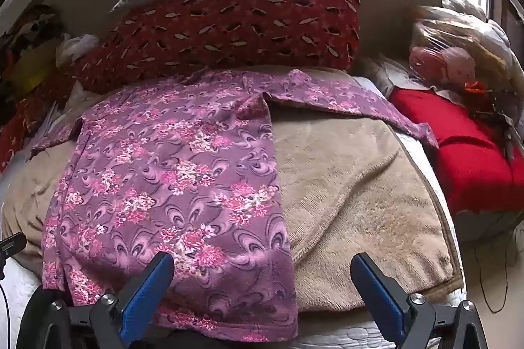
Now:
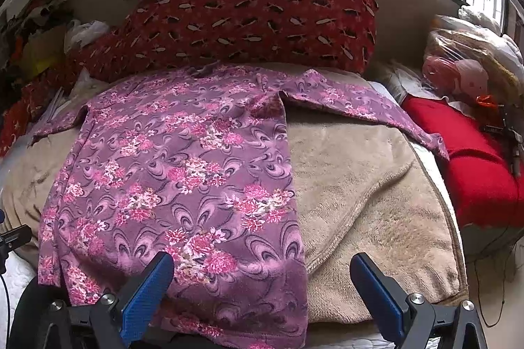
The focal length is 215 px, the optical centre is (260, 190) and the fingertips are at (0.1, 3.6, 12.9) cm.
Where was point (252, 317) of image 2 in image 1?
[243, 307]
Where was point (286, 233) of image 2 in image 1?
[271, 225]
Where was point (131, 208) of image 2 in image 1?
[128, 211]
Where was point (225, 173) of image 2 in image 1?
[213, 173]
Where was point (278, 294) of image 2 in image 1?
[266, 283]
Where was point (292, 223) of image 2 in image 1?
[276, 215]
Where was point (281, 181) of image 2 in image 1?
[266, 177]
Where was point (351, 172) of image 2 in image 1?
[335, 165]
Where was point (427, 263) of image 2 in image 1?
[416, 249]
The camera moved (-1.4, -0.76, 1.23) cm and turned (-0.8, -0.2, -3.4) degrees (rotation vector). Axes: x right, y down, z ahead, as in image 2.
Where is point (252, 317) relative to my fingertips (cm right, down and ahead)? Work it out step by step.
Same point in image 1: (243, 307)
Lens distortion: too large to triangulate
Estimated depth ~ 16.5 cm
Right of the camera ~ -0.7 cm
Down from the camera ~ 11.2 cm
From the fingertips = (right, down, depth) - fingertips = (-0.7, 11.2, 16.5) - (0.1, 3.6, 12.9) = (-0.8, 7.6, 3.6) cm
Would closing now pinch that exact spot? no
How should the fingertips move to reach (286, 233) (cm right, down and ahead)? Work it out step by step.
Same point in image 1: (271, 225)
Lens distortion: too large to triangulate
Estimated depth ~ 19.3 cm
Right of the camera = (x - centre x) * depth / focal length = (286 - 260) * 19.3 / 215 = 2.3 cm
Down from the camera = (y - centre y) * depth / focal length = (233 - 190) * 19.3 / 215 = 3.9 cm
From the fingertips = (right, down, depth) - fingertips = (2.3, 3.9, 19.3) - (0.1, 3.6, 12.9) = (2.2, 0.3, 6.4) cm
Would closing now pinch that exact spot? no
